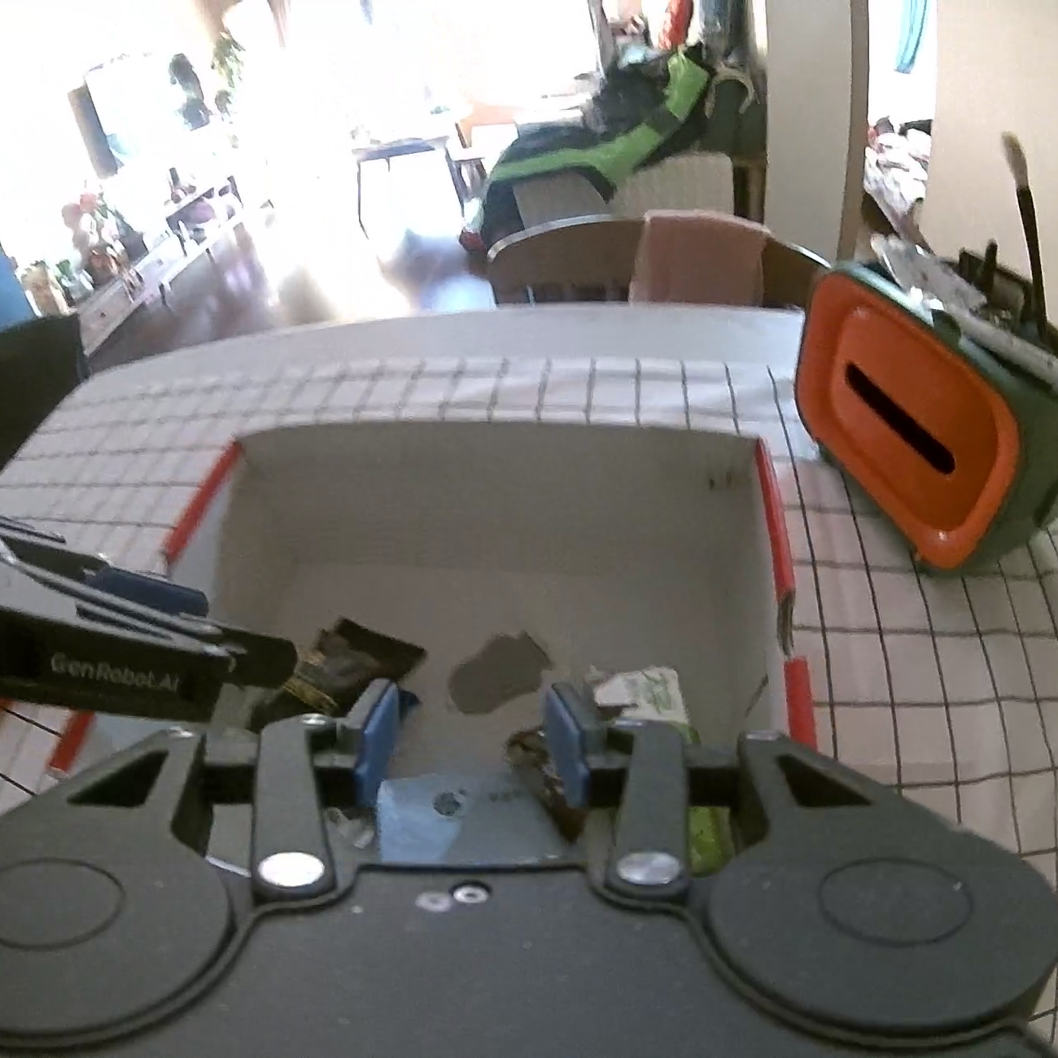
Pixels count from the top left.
The longest measurement of the grey snack at (x=498, y=671) is around 5.6 cm.
distance from the green packet at (x=640, y=688) to the grey snack at (x=498, y=671) is roughly 7.9 cm
